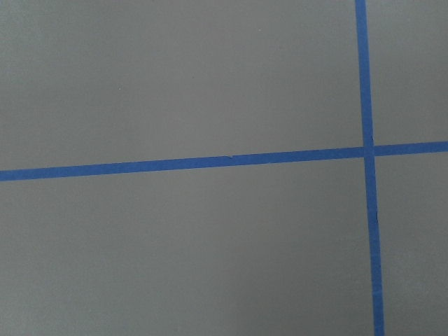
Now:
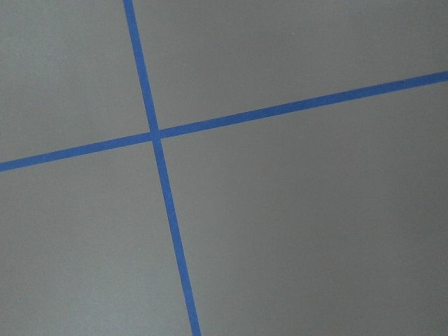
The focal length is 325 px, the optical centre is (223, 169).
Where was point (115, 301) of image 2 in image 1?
out of view
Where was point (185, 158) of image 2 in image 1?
out of view
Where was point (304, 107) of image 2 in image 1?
[126, 170]
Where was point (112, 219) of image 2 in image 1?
out of view
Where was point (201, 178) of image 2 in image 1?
[4, 233]
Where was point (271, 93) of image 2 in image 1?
[92, 149]
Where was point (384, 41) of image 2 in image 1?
[218, 112]
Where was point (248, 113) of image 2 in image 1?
[65, 168]
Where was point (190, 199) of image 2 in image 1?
out of view
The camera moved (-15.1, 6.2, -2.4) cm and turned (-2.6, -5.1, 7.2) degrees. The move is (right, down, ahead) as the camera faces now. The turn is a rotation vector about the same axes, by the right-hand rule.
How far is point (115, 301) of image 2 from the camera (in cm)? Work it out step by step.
Same point in image 1: out of view, so can't triangulate
Estimated depth ≈ 38.0 cm
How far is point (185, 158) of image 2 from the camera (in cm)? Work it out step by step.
Same point in image 1: out of view, so can't triangulate
Estimated depth ≈ 36.1 cm
